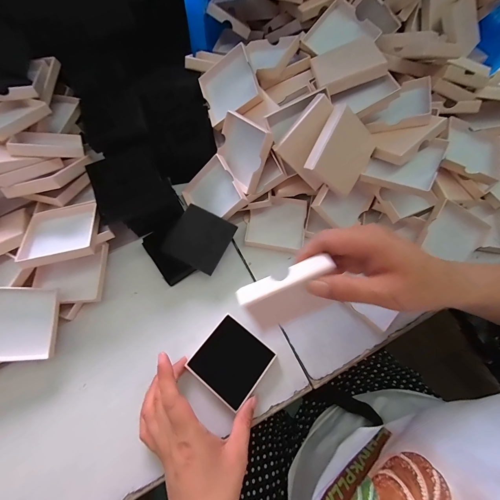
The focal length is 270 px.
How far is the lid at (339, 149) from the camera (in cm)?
32.2
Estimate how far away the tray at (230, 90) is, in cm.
36.9
